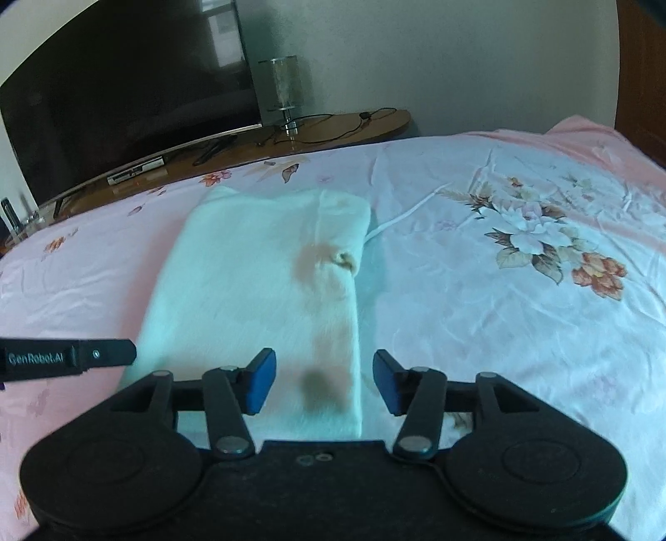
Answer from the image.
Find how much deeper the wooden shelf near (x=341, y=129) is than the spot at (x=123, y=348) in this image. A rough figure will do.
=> Approximately 742 mm.
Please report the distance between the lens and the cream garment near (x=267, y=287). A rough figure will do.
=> Approximately 237 mm.
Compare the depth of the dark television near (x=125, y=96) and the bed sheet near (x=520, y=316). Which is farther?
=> The dark television.
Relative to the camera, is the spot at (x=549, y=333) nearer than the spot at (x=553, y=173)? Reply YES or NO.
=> YES.
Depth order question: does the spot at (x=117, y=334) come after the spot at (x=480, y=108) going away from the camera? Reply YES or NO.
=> NO.
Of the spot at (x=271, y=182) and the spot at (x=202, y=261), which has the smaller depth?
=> The spot at (x=202, y=261).
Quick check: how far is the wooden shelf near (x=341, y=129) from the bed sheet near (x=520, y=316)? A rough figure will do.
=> Approximately 886 mm.
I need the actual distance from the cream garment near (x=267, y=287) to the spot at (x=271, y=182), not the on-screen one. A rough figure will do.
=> Approximately 280 mm.
